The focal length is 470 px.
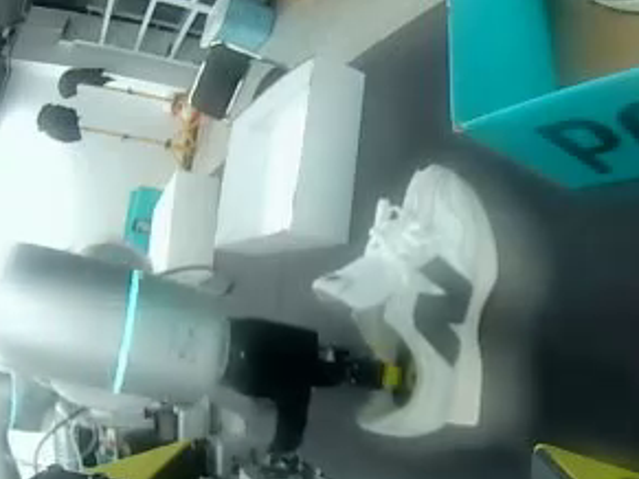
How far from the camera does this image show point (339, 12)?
8.639 ft

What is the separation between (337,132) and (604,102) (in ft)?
1.65

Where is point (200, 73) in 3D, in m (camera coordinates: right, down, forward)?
(-0.494, -0.681, 1.780)

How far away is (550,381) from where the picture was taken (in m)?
0.37

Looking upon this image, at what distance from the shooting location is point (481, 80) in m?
0.34

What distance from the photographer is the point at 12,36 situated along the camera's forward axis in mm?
3914

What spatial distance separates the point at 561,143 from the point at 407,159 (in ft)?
1.05

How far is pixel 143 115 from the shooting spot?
15.177 feet

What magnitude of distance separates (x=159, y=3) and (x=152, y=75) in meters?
0.81

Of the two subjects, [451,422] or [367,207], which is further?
[367,207]

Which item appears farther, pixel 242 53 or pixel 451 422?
pixel 242 53

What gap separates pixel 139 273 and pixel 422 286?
0.853 feet

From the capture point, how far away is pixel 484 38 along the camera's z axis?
1.137 feet

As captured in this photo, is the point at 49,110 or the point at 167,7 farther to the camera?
the point at 167,7

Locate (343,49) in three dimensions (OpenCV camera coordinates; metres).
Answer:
(0.116, -1.085, 2.490)

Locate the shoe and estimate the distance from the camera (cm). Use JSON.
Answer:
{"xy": [429, 282], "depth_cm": 44.1}

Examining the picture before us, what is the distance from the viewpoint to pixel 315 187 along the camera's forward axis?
2.231 feet

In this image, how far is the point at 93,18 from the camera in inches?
172.16
